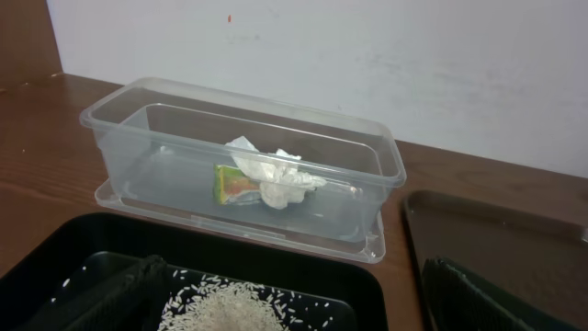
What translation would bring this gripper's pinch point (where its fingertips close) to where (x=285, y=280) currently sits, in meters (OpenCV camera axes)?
(-0.009, 0.072, 0.179)

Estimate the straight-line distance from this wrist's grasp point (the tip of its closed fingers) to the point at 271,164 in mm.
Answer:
195

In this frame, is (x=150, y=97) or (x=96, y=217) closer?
(x=96, y=217)

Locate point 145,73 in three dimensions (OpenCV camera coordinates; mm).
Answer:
(-311, -191, 611)

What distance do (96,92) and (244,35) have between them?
31.1 cm

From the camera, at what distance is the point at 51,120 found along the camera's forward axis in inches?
18.27

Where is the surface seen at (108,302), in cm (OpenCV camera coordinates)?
(-4.2, 3.1, 6.6)

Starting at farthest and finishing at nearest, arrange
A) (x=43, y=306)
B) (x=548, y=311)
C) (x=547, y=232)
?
1. (x=547, y=232)
2. (x=548, y=311)
3. (x=43, y=306)

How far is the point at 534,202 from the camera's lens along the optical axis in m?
0.493

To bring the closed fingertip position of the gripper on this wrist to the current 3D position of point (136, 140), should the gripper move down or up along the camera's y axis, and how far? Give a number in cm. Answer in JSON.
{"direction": "up", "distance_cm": 5.8}

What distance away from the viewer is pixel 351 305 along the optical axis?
0.892 feet

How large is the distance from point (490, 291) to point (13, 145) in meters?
0.541

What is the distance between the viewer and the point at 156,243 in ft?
0.886

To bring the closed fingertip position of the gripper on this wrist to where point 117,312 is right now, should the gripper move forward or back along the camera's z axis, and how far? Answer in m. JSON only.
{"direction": "back", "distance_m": 0.025}

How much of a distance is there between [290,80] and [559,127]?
52.9 cm

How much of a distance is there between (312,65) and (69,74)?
0.521 m

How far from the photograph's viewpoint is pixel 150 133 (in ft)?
0.900

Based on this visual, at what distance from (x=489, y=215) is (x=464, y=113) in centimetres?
23.5

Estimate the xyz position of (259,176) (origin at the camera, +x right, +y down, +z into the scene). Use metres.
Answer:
(-0.037, 0.011, 0.298)

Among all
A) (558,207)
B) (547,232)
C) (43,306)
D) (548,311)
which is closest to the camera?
(43,306)

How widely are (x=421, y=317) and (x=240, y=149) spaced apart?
0.755ft

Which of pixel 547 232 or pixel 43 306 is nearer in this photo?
pixel 43 306

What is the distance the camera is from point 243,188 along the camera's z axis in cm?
30.9

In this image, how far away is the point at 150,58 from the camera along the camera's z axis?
1.951 feet

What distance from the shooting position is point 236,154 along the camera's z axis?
0.910 ft

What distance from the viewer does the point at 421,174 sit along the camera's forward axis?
0.514 m

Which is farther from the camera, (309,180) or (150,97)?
(150,97)
